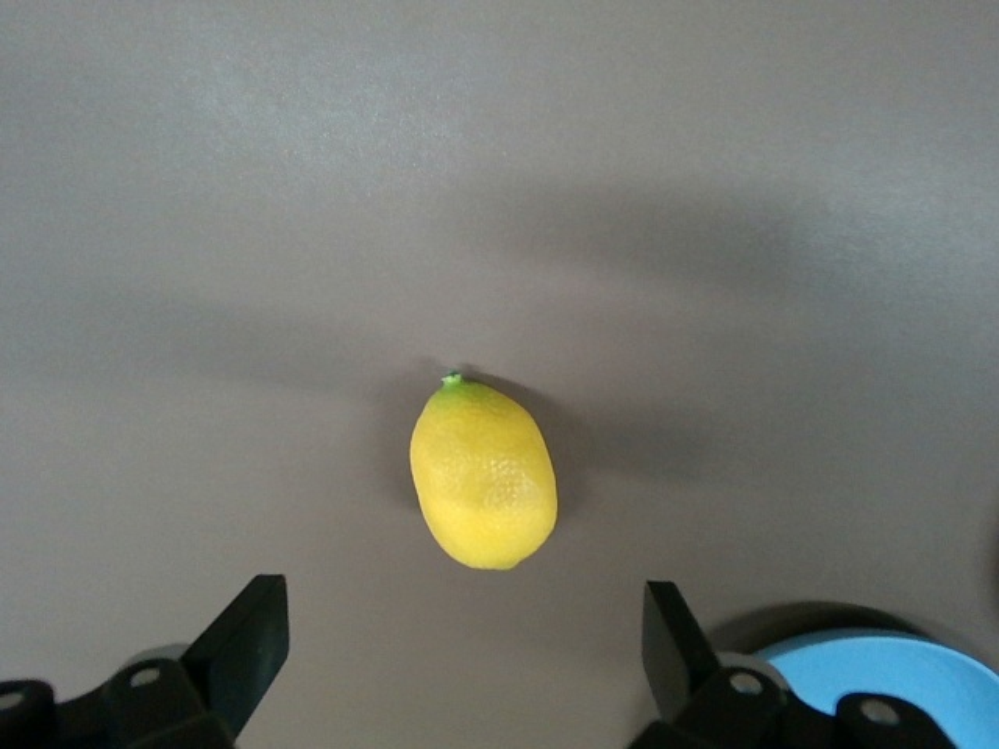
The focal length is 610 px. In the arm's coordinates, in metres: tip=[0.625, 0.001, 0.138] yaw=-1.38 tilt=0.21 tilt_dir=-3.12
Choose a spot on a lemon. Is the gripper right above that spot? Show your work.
Lemon: at (483, 476)
Going straight down, the gripper lands at: (486, 469)
Offset right in the picture: about -0.002 m
Offset up in the picture: about -0.003 m
Picture right, in the arm's axes = (cos(yaw), sin(yaw)) = (cos(-1.38), sin(-1.38)) = (0.190, -0.982)
Picture up, in the arm's axes = (-sin(yaw), cos(yaw)) = (0.982, 0.190)
Move = offset right * picture right + offset up * picture up = -0.002 * (0.190, -0.982) + (-0.003) * (0.982, 0.190) = (-0.003, 0.001) m
Target = tip + move = (0.625, 0.001) + (-0.003, 0.001) = (0.622, 0.002) m
Distance to move = sqrt((-0.003)^2 + 0.001^2) = 0.003 m
Lined up (within 0.02 m)? 0.003 < 0.02, so yes
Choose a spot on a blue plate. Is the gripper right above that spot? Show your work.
Blue plate: at (890, 673)
Going straight down, the gripper lands at: (486, 469)
Offset right in the picture: about 0.218 m
Offset up in the picture: about -0.149 m
Picture right, in the arm's axes = (cos(yaw), sin(yaw)) = (cos(-1.38), sin(-1.38)) = (0.190, -0.982)
Picture up, in the arm's axes = (-sin(yaw), cos(yaw)) = (0.982, 0.190)
Move = offset right * picture right + offset up * picture up = 0.218 * (0.190, -0.982) + (-0.149) * (0.982, 0.190) = (-0.105, -0.242) m
Target = tip + move = (0.625, 0.001) + (-0.105, -0.242) = (0.520, -0.241) m
Distance to move = sqrt((-0.105)^2 + (-0.242)^2) = 0.264 m
Lined up (within 0.02 m)? 0.264 >= 0.02, so no
